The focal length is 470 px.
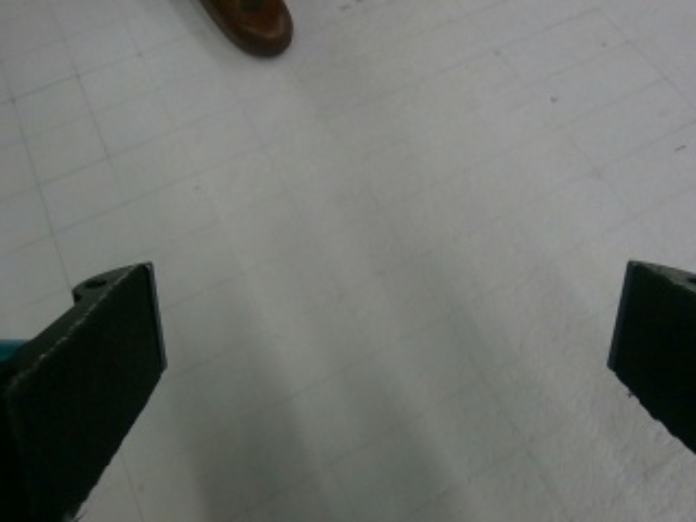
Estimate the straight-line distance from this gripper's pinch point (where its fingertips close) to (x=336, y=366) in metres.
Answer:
0.031

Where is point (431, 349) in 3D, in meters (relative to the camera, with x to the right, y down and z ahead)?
(0.024, 0.025, 0.134)

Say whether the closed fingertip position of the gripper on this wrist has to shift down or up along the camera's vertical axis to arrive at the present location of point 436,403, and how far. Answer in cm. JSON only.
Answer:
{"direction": "down", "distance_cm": 3.2}

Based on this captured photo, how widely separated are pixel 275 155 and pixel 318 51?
0.048 meters

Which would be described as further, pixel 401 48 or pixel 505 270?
pixel 401 48

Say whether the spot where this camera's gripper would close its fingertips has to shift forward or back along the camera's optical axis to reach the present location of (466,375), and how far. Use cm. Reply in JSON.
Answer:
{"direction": "forward", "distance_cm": 1.9}

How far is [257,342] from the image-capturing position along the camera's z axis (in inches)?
5.25

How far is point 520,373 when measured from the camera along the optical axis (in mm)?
132

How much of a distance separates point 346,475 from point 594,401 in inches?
2.76

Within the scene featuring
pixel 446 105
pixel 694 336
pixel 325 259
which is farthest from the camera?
pixel 446 105

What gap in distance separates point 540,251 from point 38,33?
0.197 m

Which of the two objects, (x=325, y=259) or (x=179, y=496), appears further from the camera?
(x=325, y=259)

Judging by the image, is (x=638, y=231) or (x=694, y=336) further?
(x=638, y=231)

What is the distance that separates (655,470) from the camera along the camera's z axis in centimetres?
12.4

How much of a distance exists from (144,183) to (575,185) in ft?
0.460

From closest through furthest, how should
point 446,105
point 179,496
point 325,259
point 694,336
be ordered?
1. point 694,336
2. point 179,496
3. point 325,259
4. point 446,105

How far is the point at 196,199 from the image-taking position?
0.493ft

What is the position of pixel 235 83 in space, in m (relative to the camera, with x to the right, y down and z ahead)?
(-0.040, -0.064, 0.168)

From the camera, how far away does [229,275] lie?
0.462ft

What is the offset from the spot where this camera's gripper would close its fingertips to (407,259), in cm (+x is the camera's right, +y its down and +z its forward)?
(1.3, -0.7, 3.2)

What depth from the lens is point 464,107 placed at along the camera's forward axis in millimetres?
166

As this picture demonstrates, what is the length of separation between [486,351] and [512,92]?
0.094m

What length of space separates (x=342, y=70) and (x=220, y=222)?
0.073 meters

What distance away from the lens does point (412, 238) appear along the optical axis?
0.147 m

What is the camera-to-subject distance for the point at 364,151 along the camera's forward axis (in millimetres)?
158

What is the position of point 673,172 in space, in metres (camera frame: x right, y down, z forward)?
(0.108, -0.029, 0.159)

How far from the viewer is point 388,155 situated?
0.519 ft
